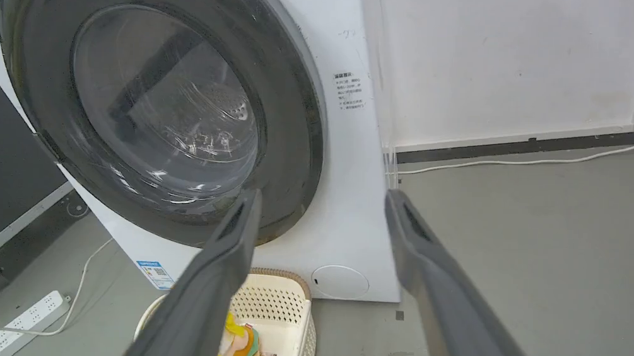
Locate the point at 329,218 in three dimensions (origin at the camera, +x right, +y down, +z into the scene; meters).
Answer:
(0.020, 0.066, 0.507)

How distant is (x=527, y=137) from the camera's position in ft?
2.941

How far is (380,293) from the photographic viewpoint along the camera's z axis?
23.76 inches

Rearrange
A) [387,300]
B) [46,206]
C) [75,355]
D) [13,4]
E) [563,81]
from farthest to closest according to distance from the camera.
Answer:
[46,206] > [563,81] > [75,355] > [387,300] > [13,4]

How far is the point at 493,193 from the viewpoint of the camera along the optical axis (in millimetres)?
837

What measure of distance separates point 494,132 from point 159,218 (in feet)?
2.967

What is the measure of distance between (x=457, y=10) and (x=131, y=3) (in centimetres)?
71.4

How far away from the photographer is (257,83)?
356 millimetres

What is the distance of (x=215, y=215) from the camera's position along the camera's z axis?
1.647 feet

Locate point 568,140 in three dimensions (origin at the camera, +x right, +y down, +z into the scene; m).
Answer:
(0.715, -0.106, 0.874)

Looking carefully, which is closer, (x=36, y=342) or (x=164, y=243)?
(x=164, y=243)

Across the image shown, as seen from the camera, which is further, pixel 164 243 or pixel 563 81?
pixel 563 81

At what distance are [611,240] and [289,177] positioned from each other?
0.709 metres

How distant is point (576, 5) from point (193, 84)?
2.806 ft

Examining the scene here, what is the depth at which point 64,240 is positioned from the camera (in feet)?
3.849

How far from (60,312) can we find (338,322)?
2.590 feet

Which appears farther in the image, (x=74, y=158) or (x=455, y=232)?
(x=455, y=232)

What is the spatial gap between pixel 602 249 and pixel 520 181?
26.3 cm

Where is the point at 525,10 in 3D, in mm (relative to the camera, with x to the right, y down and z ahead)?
(492, -397, 723)

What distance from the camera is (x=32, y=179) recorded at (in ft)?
3.478

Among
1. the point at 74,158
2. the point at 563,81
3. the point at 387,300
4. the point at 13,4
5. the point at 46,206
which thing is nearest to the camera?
the point at 13,4

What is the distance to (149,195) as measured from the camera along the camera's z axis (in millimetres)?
540

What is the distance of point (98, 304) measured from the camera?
838 mm
